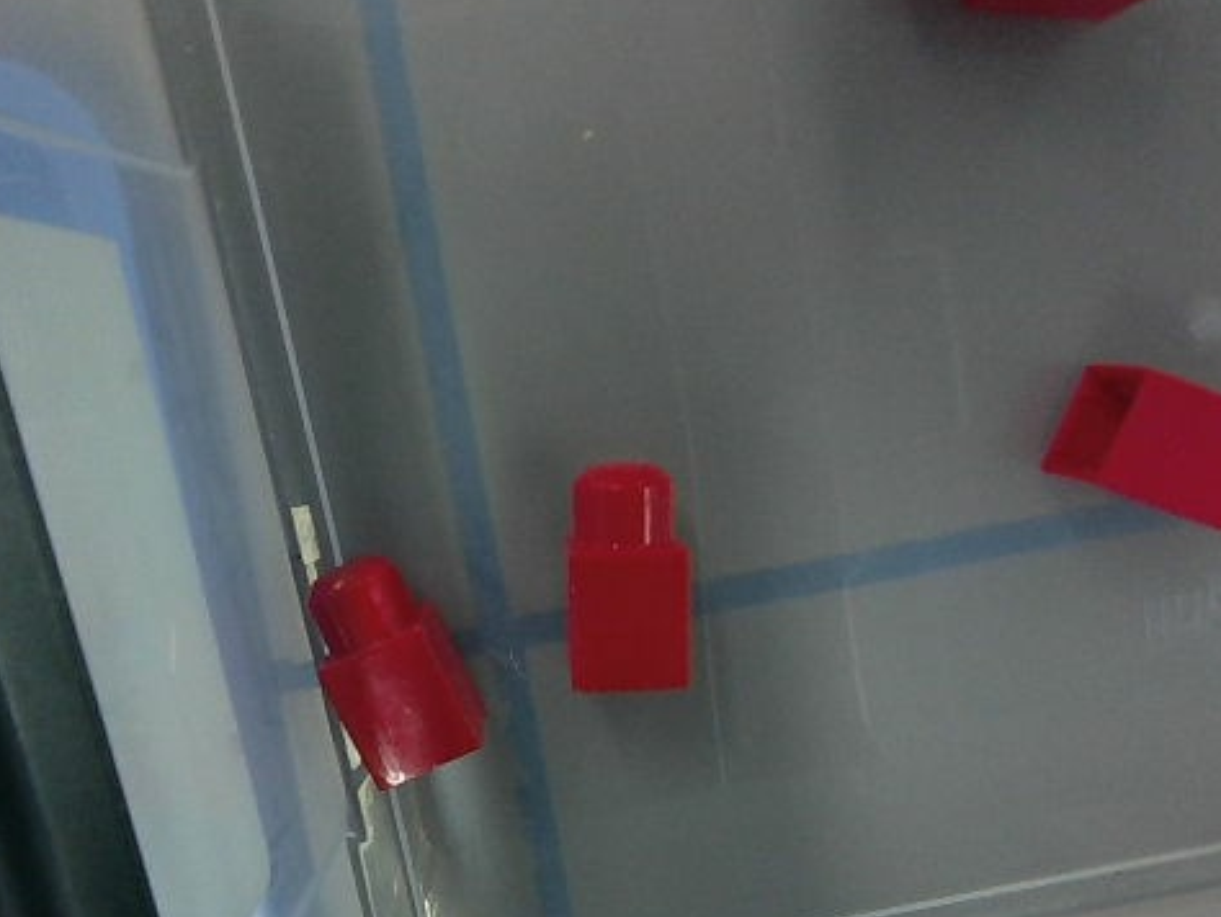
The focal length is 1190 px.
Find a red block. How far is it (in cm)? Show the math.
Position in the image: (627, 560)
Edge pixels: (631, 464), (631, 691)
Size in the image = 691 - 464 = 227 px
True size ≈ 5.8 cm
Depth = focal length · true size / size in the image = 1190 · 5.8 / 227 = 30.4 cm
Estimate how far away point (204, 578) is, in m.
0.344
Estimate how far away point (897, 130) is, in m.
0.318
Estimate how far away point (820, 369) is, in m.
0.331
